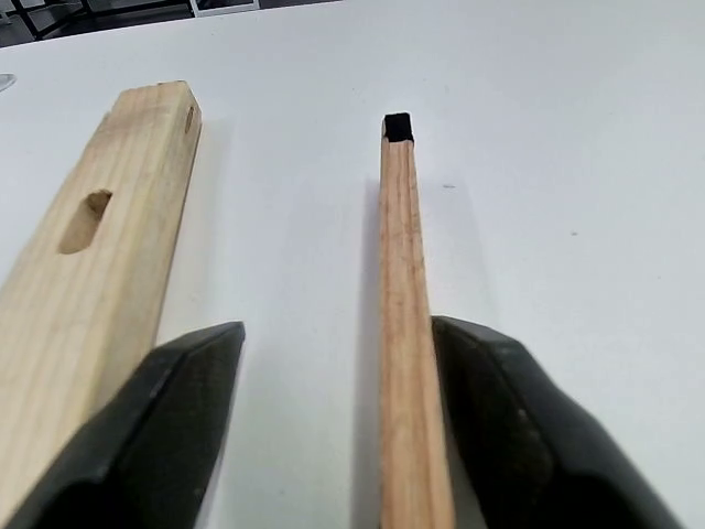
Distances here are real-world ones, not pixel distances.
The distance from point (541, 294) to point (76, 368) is 13.6 cm.
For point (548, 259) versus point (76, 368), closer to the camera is point (76, 368).
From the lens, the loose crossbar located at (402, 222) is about 9.8 cm away.
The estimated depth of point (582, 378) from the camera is 9.3 cm.
